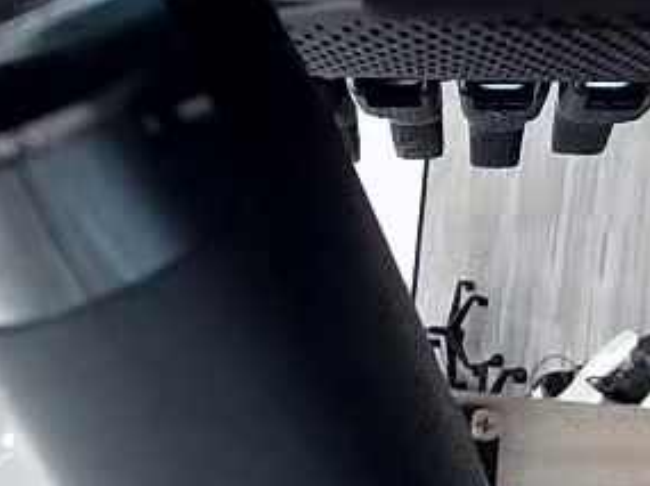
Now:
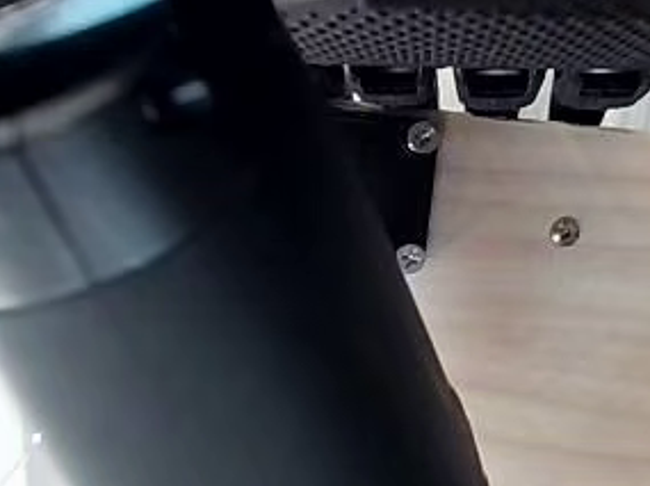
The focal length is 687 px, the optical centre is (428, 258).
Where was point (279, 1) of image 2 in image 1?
on the gripper
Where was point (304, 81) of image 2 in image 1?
on the gripper
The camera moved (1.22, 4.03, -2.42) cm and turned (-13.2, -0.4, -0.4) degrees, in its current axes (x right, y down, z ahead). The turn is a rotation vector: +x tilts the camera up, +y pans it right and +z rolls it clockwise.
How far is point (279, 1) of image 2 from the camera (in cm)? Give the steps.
Match in image 1: it moves with the camera, so can't triangulate
Depth by eye ≈ 5.5 cm
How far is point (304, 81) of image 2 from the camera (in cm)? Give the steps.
Match in image 1: it moves with the camera, so can't triangulate
Depth by eye ≈ 5.4 cm
